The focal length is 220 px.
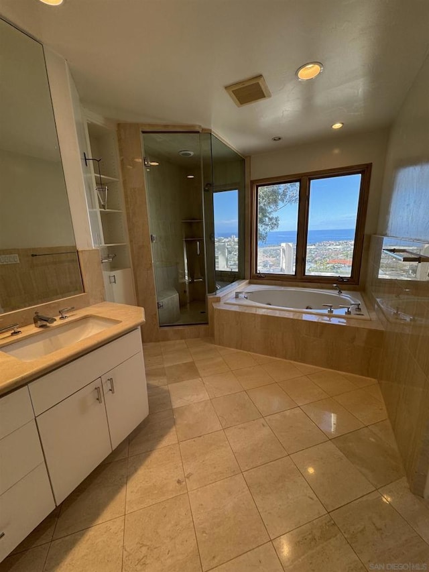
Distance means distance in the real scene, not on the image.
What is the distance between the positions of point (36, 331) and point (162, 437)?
1036 mm

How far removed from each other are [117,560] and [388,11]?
2917 millimetres

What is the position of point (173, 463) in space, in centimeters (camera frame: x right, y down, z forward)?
(-25, 105, 131)

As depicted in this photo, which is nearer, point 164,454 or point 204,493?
point 204,493

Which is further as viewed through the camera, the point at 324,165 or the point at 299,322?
the point at 324,165

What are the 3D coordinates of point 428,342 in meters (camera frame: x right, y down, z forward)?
(1.05, 0.28, 1.08)

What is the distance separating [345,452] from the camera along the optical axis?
52.7 inches

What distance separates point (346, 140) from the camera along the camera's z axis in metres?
2.73

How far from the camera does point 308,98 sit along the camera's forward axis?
192 cm

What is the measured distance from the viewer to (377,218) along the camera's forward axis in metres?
2.69

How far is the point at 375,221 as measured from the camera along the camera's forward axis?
8.96ft

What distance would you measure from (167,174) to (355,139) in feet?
7.91

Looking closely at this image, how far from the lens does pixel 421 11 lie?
1.17 meters

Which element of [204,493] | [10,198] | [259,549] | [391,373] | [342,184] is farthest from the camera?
[342,184]

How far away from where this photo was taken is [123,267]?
2572 millimetres

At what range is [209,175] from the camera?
9.04 ft

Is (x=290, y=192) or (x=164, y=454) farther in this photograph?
(x=290, y=192)

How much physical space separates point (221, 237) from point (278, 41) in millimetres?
2063

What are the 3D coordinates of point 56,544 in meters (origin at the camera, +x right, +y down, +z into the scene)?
(-0.70, 1.14, 0.97)

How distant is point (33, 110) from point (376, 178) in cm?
339

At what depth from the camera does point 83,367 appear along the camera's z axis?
1.08m

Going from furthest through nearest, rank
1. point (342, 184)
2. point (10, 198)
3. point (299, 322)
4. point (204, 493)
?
point (342, 184), point (299, 322), point (10, 198), point (204, 493)

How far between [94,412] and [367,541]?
4.53 feet
